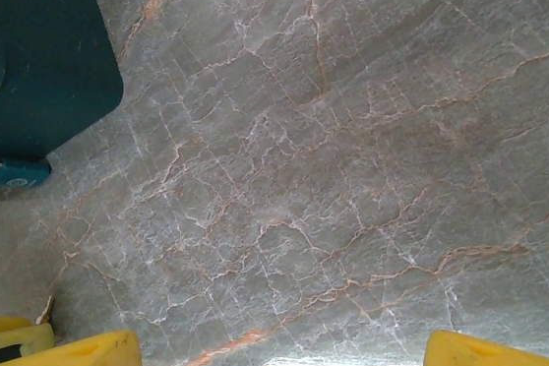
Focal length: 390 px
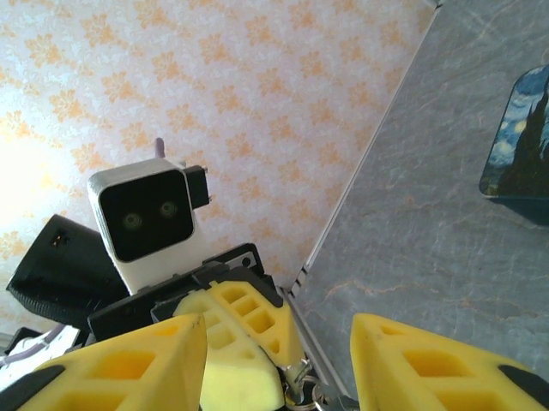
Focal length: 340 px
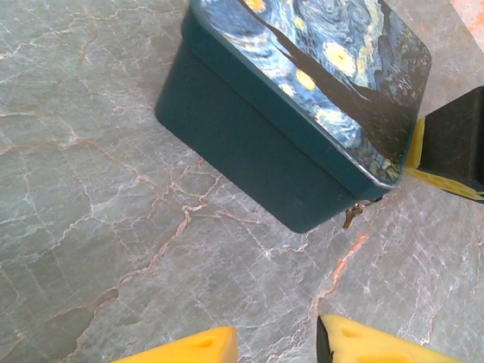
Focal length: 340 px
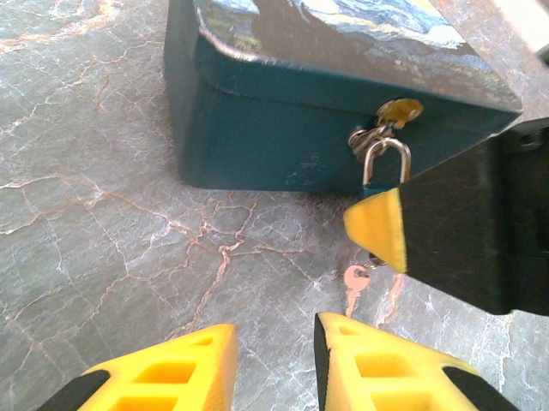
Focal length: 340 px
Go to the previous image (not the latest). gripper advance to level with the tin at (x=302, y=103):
9 cm
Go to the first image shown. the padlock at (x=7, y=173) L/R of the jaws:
left
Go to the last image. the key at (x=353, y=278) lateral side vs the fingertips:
right
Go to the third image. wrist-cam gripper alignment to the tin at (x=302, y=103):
right: 1 cm, up: 5 cm
